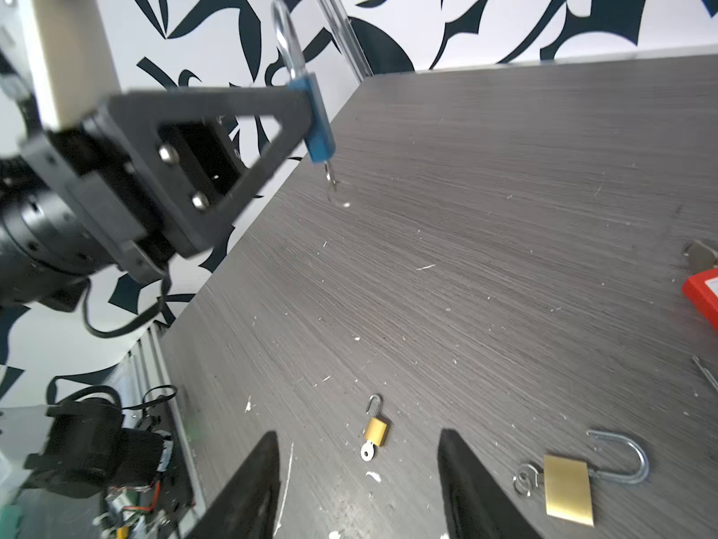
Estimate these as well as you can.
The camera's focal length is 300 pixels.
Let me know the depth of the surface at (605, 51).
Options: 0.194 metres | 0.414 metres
0.414 metres
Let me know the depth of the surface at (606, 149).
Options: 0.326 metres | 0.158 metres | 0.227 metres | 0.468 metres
0.326 metres
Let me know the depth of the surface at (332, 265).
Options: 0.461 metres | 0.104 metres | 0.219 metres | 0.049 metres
0.461 metres
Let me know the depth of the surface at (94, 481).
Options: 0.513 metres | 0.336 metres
0.336 metres
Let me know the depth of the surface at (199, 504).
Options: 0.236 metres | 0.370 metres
0.370 metres
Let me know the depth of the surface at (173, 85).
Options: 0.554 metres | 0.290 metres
0.554 metres
